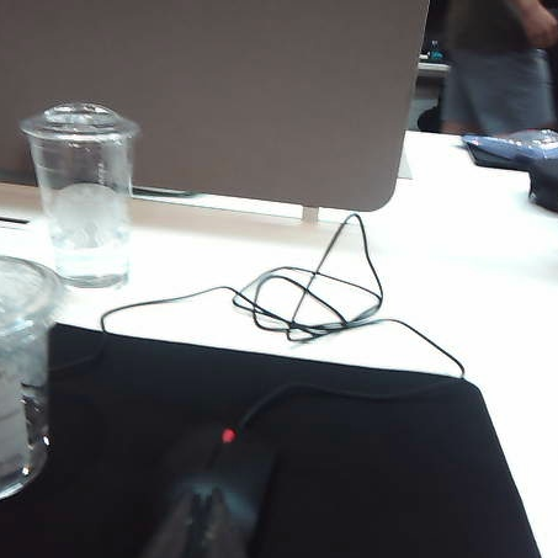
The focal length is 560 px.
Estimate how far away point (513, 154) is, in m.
1.096
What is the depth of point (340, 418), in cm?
36.9
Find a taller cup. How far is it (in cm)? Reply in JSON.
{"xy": [80, 141], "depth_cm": 43.6}
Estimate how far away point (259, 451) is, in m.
0.308
